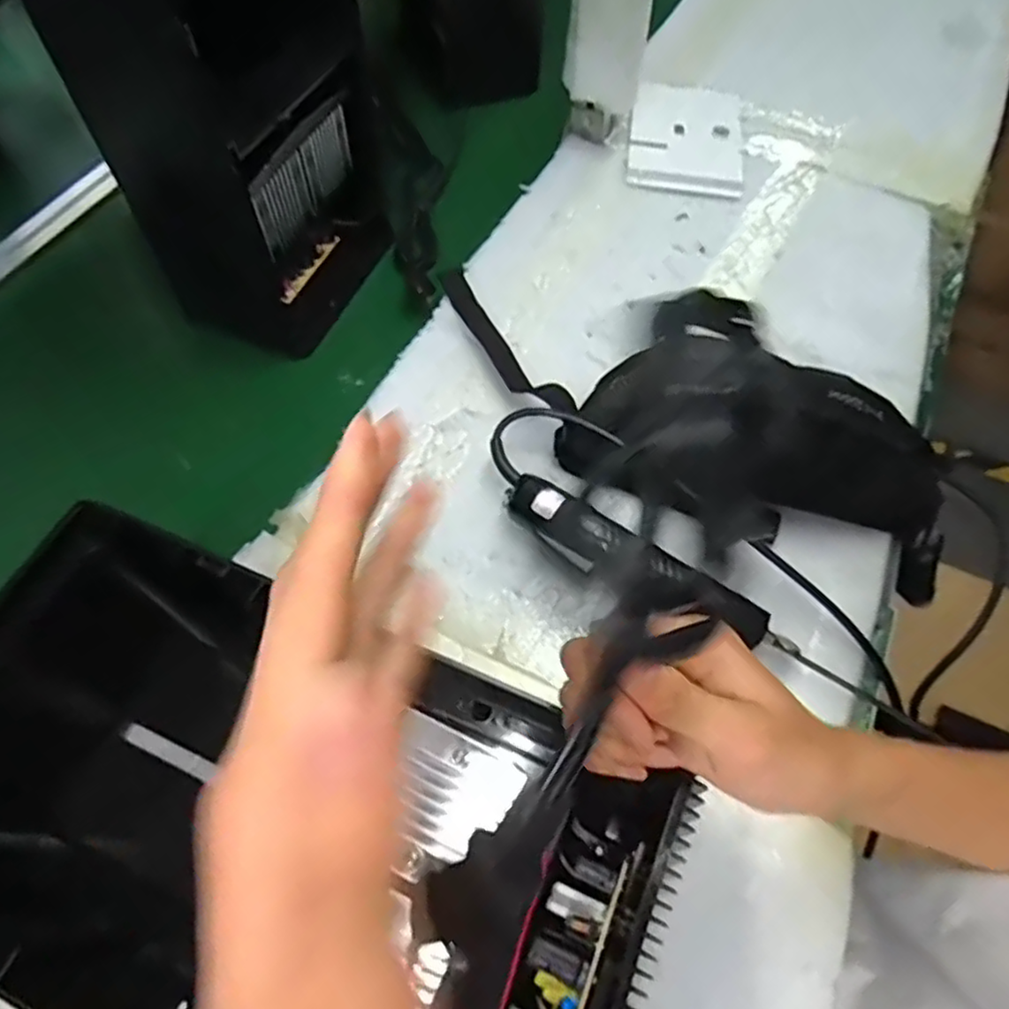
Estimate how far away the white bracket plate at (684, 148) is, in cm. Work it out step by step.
Opposite edges: (628, 142), (743, 142)
Real size ~ 12.9 cm
Size in pixels = 743 - 628 = 115 px
Focal length ~ 670 px
Depth = focal length * real size / size in pixels = 670 * 12.9 / 115 = 75.2 cm
